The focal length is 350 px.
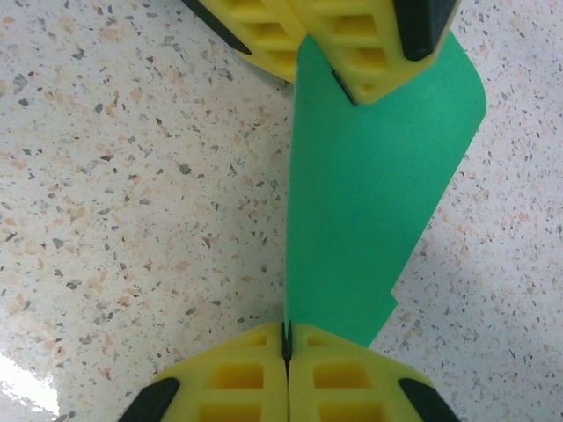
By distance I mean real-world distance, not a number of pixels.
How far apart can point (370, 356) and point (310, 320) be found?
46 millimetres

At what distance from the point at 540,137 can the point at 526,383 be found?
0.119m

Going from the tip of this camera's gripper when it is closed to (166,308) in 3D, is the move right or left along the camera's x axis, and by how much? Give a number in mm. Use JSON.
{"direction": "left", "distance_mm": 37}

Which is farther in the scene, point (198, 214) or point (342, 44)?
point (198, 214)

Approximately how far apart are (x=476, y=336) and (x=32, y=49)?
191 mm

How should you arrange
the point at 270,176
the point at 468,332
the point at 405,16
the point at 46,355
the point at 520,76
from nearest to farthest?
1. the point at 405,16
2. the point at 46,355
3. the point at 270,176
4. the point at 468,332
5. the point at 520,76

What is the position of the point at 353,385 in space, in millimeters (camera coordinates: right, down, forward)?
(14, 35, 70)

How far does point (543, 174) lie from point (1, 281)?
0.224m

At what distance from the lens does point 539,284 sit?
0.162 m

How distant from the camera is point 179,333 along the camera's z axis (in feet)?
0.346

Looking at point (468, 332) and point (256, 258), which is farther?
point (468, 332)

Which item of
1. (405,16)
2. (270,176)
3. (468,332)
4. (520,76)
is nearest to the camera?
(405,16)

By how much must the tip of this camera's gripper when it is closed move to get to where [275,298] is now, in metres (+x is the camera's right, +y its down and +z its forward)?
(-0.004, -0.006, 0.024)

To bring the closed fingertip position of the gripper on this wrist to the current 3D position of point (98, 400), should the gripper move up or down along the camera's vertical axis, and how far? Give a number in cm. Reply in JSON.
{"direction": "down", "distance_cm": 1.8}

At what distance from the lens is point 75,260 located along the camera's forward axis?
98mm

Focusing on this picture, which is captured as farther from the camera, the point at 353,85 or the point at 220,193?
the point at 220,193

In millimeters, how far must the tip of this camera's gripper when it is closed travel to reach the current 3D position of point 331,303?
30

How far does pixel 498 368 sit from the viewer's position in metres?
0.148

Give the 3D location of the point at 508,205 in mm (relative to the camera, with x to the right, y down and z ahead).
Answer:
(106, -4, 160)

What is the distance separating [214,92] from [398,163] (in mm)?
73

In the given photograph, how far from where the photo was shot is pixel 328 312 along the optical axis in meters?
0.118

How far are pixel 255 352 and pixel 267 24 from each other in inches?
2.93

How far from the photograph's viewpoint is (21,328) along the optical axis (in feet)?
0.301

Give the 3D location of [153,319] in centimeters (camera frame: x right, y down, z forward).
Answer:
(-3.9, 3.2, 10.3)

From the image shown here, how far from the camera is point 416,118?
135 millimetres

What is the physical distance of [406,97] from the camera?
131 mm

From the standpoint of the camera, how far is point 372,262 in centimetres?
12.8
